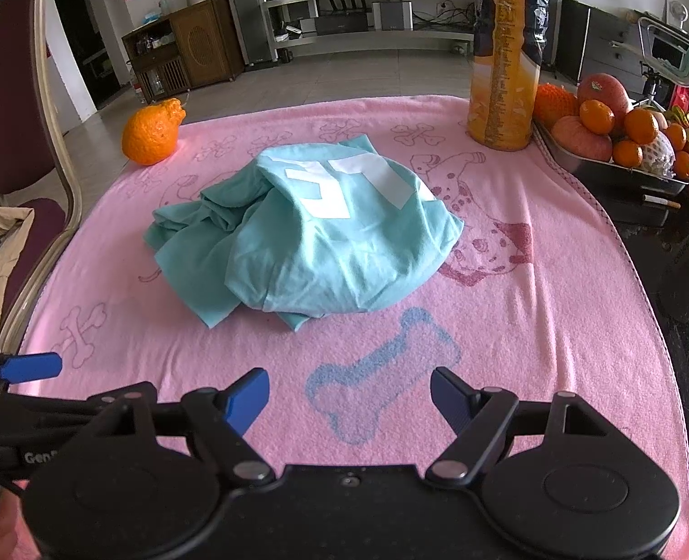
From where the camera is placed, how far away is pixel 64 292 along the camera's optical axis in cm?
31.3

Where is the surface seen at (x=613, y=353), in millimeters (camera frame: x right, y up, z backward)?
(209, -55, -198)

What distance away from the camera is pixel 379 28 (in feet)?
5.292

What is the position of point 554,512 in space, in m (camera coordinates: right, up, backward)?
(0.035, -0.038, -0.038)

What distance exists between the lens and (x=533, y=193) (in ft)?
1.024

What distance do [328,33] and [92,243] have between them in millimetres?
2060

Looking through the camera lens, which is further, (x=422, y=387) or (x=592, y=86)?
(x=592, y=86)

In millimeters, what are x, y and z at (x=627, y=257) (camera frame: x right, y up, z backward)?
(278, 26, -247)

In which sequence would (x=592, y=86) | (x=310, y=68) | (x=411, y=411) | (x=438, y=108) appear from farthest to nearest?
1. (x=310, y=68)
2. (x=438, y=108)
3. (x=592, y=86)
4. (x=411, y=411)

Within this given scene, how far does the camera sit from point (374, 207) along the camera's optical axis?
0.854ft

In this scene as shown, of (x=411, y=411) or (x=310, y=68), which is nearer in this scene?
(x=411, y=411)

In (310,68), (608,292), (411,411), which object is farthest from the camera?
(310,68)

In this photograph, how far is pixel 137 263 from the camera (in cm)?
32.1

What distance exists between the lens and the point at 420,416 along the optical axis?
19.8 cm

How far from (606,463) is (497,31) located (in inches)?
15.02

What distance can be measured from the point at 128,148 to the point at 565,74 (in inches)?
90.63

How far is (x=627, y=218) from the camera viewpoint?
0.925 ft

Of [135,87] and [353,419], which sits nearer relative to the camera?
[353,419]

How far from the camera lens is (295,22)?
1.698 m

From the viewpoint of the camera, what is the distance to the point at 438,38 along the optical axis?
171.8 cm

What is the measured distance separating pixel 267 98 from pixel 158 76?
1057 mm

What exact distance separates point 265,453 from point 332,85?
68.35 inches

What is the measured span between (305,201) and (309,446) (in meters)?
0.156
